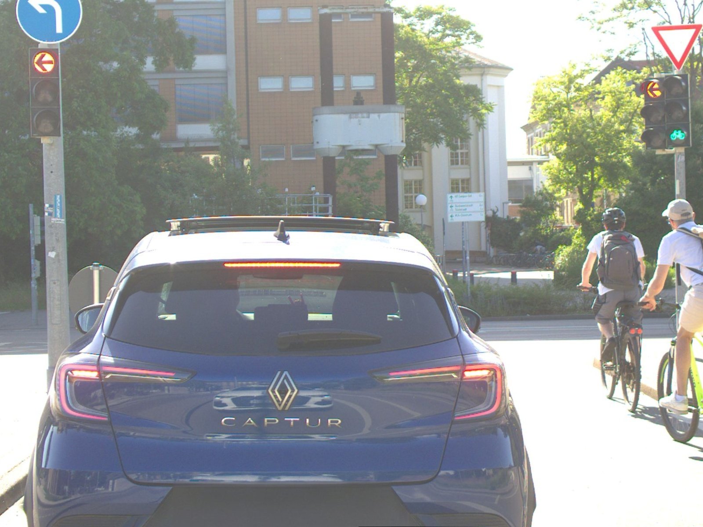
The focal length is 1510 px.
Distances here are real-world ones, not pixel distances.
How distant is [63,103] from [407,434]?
201 feet

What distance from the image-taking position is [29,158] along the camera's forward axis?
51.5m

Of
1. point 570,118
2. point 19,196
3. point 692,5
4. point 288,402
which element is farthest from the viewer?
point 570,118

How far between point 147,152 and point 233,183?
23805 millimetres

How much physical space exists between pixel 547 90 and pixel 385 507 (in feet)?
248

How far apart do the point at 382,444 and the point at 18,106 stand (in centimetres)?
5005

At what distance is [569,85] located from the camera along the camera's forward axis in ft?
257

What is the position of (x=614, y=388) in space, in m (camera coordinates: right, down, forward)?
(2.48, 1.18, 14.24)

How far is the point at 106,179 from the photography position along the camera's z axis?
52.6 meters

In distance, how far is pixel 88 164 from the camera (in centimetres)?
5231

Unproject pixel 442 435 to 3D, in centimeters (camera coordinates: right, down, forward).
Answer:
(30, 56, 493)

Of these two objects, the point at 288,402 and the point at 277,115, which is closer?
the point at 288,402

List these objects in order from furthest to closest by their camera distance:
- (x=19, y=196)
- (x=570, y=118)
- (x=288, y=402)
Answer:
(x=570, y=118)
(x=19, y=196)
(x=288, y=402)

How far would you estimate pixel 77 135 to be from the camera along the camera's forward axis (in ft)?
174

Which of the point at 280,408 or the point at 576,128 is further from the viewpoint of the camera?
the point at 576,128

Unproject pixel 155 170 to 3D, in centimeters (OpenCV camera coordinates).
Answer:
(-809, -382, 6203)

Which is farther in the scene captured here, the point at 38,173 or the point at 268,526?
the point at 38,173

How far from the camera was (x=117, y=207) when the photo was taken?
175ft

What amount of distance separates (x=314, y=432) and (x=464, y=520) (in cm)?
57

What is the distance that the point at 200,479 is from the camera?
190 inches

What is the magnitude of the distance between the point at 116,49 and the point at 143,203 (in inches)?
230

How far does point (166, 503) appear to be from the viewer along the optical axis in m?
4.84

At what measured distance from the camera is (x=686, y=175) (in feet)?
128
